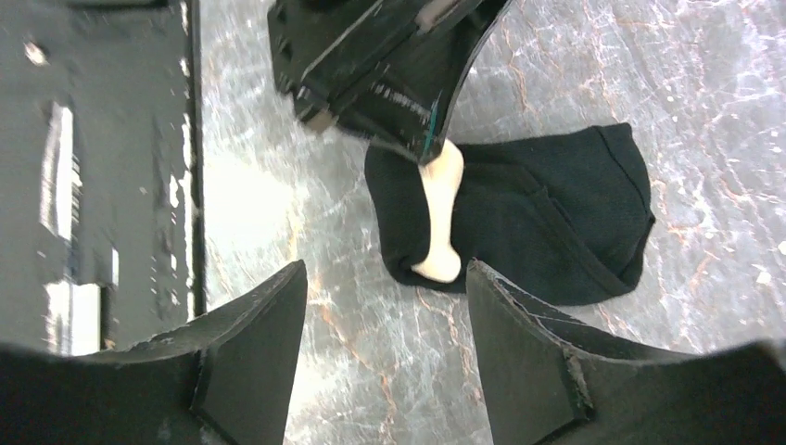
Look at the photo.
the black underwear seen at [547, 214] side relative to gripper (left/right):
right
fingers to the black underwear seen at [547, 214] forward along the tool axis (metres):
0.054
